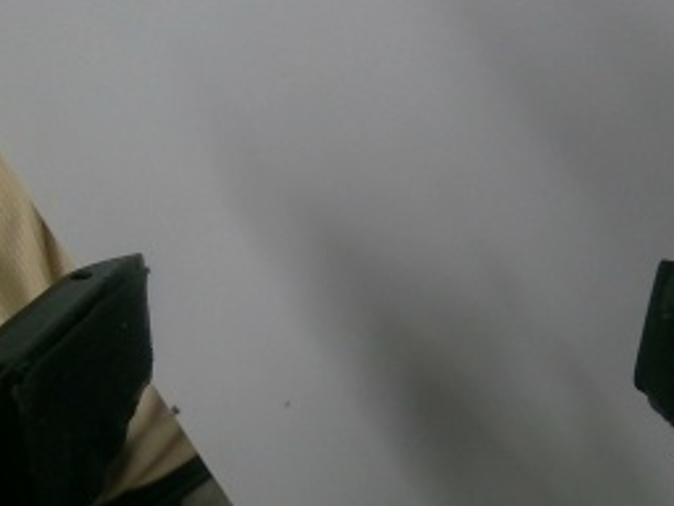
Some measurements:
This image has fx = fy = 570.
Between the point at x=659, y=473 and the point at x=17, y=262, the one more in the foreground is the point at x=659, y=473.
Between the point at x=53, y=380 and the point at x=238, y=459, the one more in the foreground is the point at x=53, y=380.
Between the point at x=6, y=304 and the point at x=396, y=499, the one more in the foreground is the point at x=396, y=499.
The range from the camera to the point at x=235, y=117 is 15.4 cm.
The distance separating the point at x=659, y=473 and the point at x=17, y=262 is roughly 22.6 cm.
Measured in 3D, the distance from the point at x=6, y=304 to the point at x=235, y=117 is 13.7 cm.
